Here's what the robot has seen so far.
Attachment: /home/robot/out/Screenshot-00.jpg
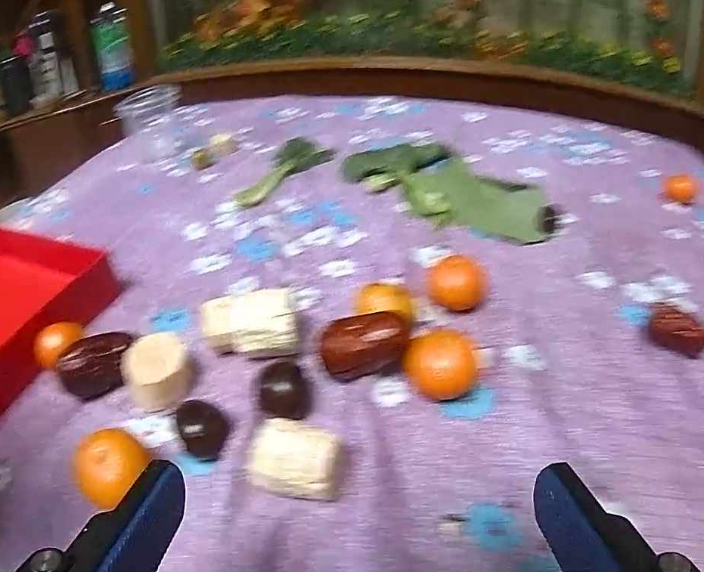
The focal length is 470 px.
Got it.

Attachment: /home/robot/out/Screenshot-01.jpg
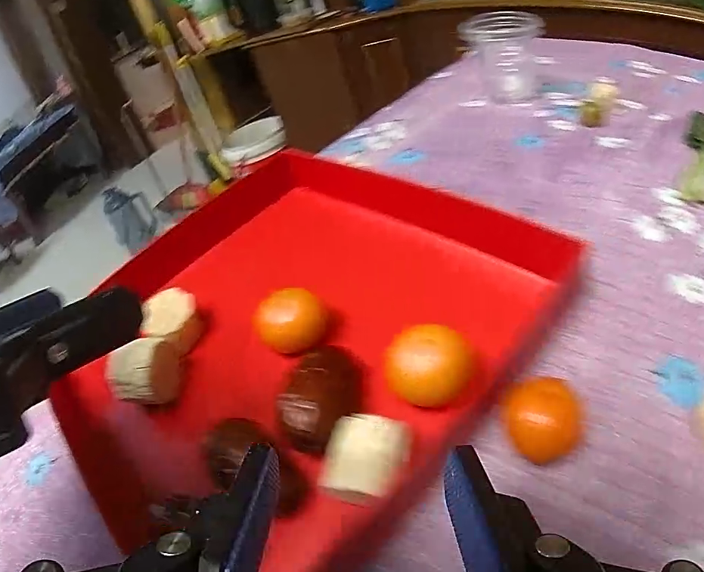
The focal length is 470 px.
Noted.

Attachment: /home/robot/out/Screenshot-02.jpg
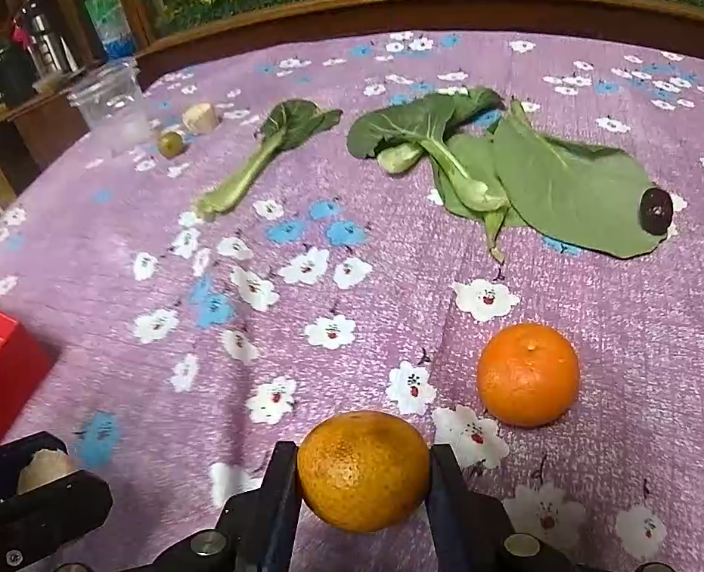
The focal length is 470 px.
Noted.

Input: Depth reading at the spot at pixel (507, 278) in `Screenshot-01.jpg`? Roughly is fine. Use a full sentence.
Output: The spot at pixel (507, 278) in `Screenshot-01.jpg` appears at a camera distance of 24cm.
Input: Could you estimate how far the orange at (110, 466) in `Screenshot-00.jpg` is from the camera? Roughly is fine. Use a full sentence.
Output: From where the picture was taken, the orange at (110, 466) in `Screenshot-00.jpg` is about 16cm away.
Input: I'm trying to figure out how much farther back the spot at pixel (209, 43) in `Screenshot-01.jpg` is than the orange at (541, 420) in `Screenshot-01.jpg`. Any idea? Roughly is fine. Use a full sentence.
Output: The extra depth of the spot at pixel (209, 43) in `Screenshot-01.jpg` over the orange at (541, 420) in `Screenshot-01.jpg` is 156cm.
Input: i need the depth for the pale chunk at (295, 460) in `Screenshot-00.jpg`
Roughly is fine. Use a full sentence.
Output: The depth of the pale chunk at (295, 460) in `Screenshot-00.jpg` is 17cm.
